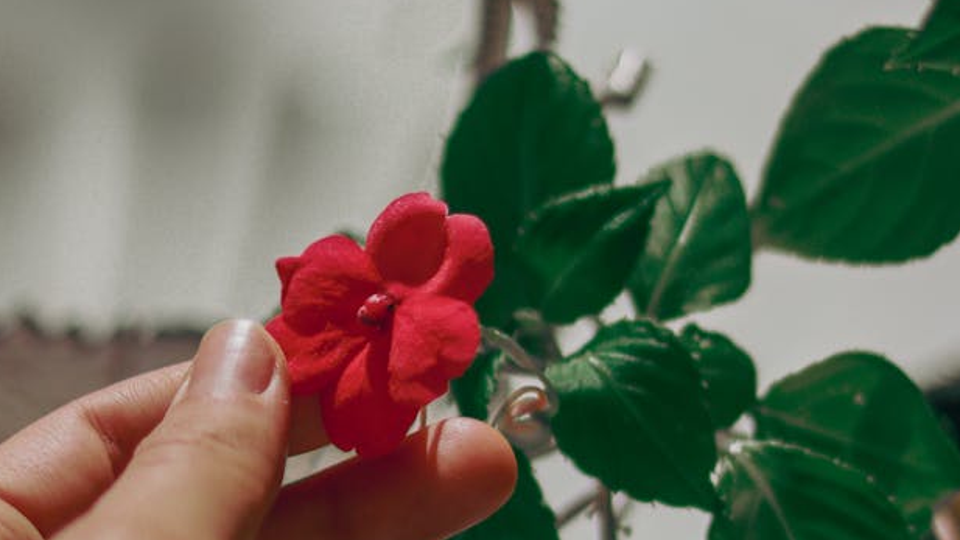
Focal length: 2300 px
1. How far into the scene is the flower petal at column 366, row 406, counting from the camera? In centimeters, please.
The flower petal at column 366, row 406 sits about 35.4 centimetres away.
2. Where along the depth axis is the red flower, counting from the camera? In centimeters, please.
Around 35.2 centimetres.
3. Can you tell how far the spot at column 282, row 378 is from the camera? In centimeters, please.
Roughly 36.1 centimetres from the viewpoint.
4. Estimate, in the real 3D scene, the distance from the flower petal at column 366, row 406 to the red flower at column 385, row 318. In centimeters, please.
Roughly 1.4 centimetres in a straight line.
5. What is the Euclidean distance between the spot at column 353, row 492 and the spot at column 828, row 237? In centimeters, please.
Around 9.1 centimetres, point to point.
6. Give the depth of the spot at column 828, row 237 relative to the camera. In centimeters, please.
The spot at column 828, row 237 sits about 38.8 centimetres away.
